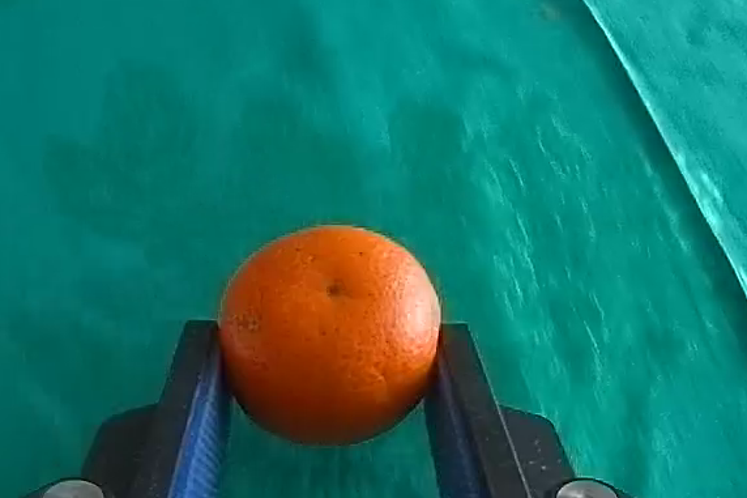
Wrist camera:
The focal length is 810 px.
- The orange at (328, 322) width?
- 3 centimetres
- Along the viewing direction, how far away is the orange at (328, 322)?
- 11 centimetres
